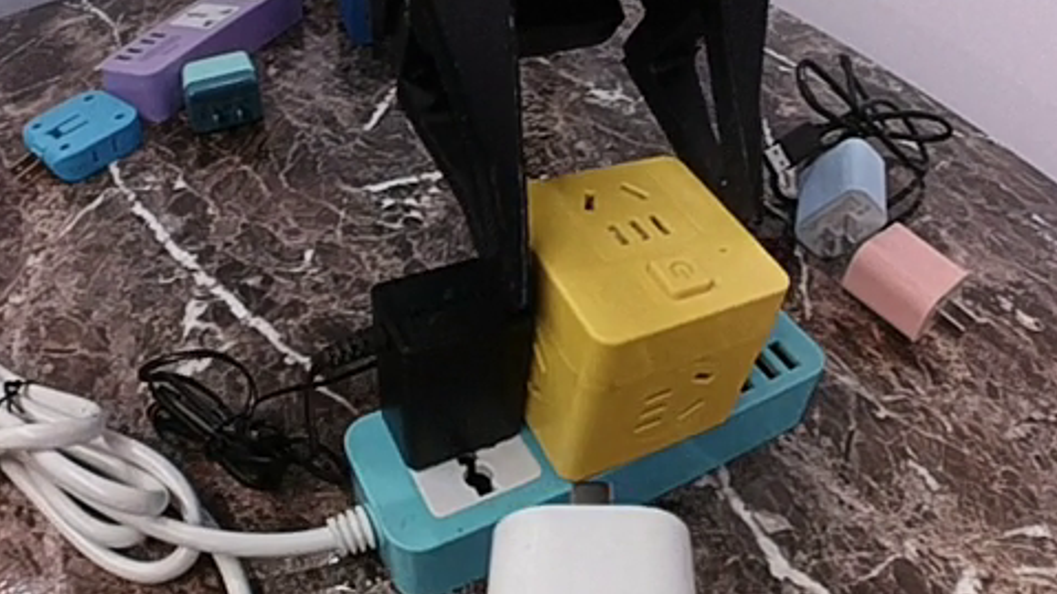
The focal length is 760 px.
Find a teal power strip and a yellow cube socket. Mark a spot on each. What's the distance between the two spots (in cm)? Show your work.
Teal power strip: at (438, 515), depth: about 19.3 cm
Yellow cube socket: at (658, 290), depth: about 18.0 cm
Offset across the image: about 8.2 cm
Depth offset = 19.3 - 18.0 = 1.3 cm
Distance = sqrt(offset across the image^2 + depth offset^2) = sqrt(8.2^2 + 1.3^2) = 8.3 cm
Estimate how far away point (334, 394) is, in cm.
25.7
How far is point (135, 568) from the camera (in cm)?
18.8
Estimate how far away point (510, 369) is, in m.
0.190
